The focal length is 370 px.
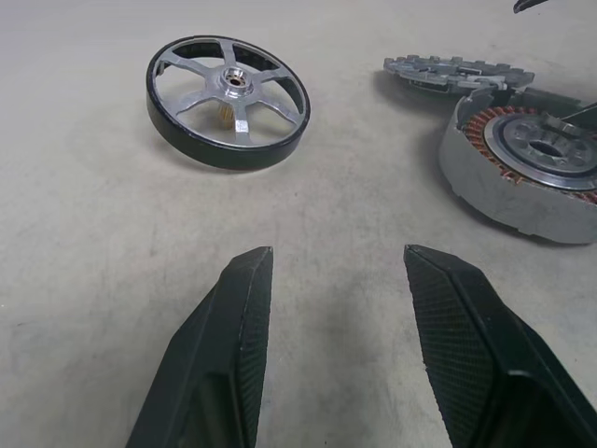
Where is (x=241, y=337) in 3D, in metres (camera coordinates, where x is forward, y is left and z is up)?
(0.065, 0.010, -0.020)

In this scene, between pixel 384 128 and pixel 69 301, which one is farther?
pixel 384 128

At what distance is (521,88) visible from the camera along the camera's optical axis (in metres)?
0.20

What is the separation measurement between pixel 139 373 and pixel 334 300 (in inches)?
2.63

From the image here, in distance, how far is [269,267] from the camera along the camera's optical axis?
109 mm

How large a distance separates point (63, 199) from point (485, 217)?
18.5cm

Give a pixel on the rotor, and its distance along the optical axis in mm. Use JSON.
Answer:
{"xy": [228, 102], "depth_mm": 171}

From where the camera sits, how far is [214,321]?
0.07 metres

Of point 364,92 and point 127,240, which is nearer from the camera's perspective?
point 127,240

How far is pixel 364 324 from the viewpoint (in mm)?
126

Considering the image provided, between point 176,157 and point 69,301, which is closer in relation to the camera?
point 69,301

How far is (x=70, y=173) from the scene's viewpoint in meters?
0.16

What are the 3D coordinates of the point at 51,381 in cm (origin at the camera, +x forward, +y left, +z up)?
(10.5, 7.2, -4.6)

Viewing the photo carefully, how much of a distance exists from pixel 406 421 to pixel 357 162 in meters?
0.12

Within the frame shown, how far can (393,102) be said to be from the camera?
9.03 inches

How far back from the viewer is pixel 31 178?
15.9cm

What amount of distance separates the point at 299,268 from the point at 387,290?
34 millimetres

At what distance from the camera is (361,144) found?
19.8 centimetres
